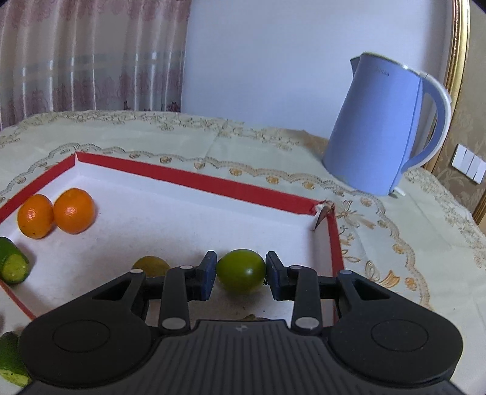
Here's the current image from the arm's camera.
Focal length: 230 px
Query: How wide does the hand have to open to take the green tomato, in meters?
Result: 0.031
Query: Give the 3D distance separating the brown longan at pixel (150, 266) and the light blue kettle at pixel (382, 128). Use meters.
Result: 0.359
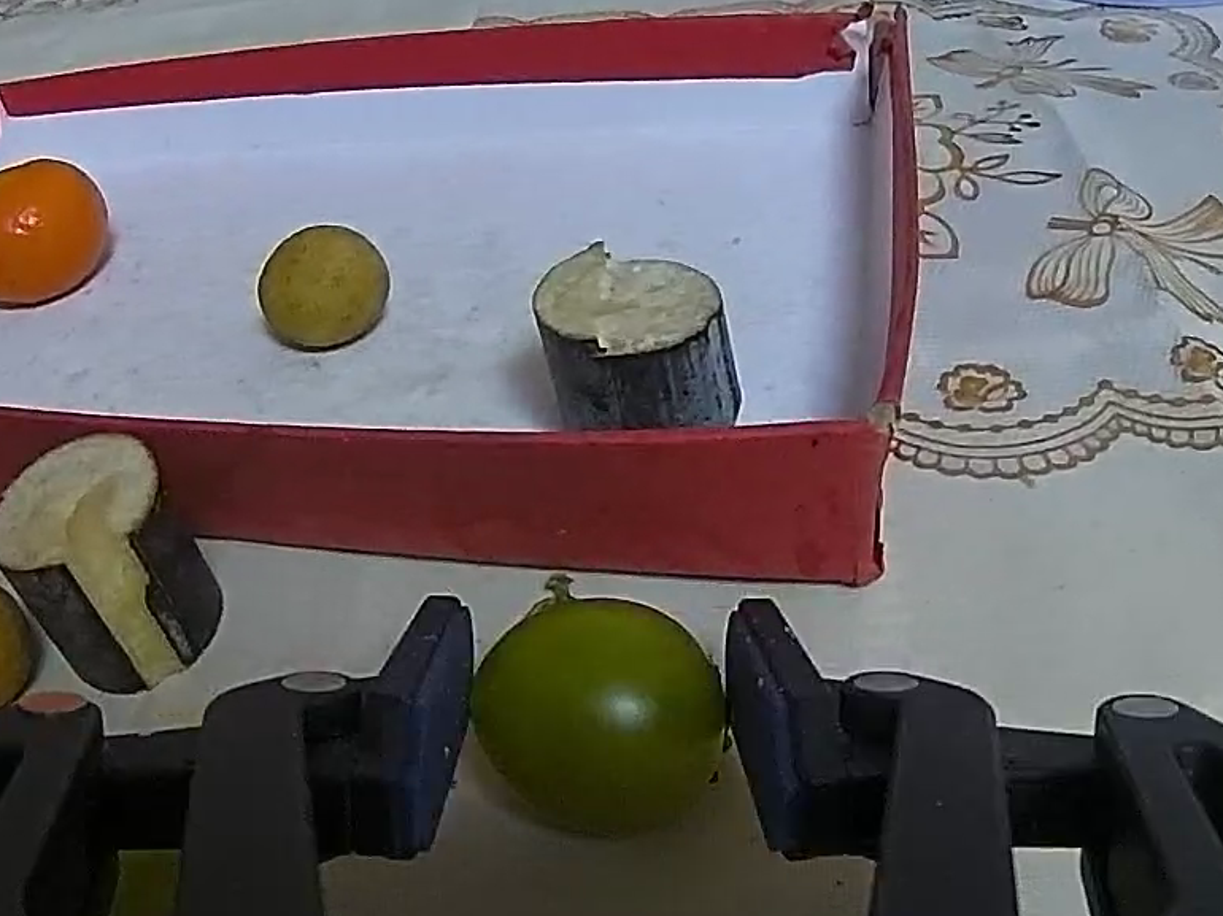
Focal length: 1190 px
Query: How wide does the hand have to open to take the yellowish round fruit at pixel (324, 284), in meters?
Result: 0.031
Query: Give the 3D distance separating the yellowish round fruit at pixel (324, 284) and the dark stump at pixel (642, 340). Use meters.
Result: 0.090
